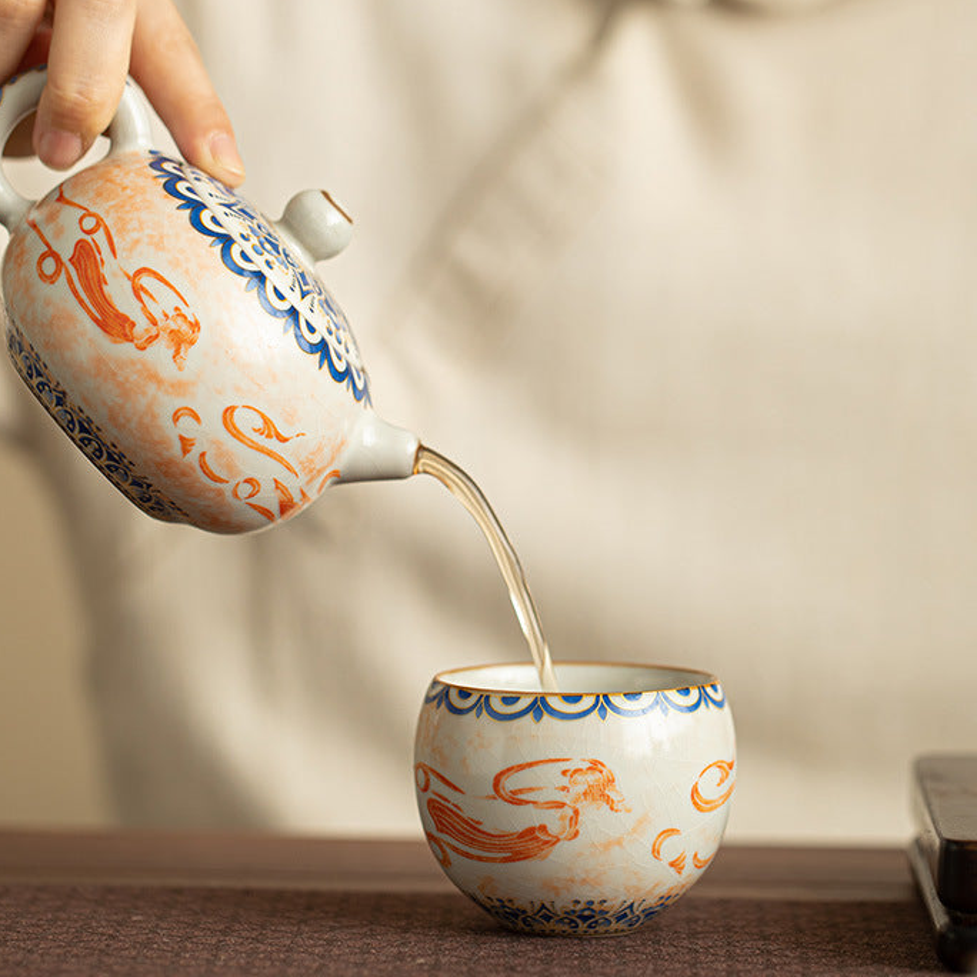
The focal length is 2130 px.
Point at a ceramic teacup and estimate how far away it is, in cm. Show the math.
Position in the image: (574, 789)
Endpoints: (417, 794), (732, 786)
Apparent span = sqrt((732 - 417)**2 + (794 - 786)**2) = 315 px
Real span ~ 6.9 cm
Distance = focal length * real span / apparent span = 2130 * 6.9 / 315 = 46.7 cm
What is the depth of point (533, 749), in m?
0.462
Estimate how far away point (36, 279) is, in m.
0.464
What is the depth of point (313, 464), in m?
0.480
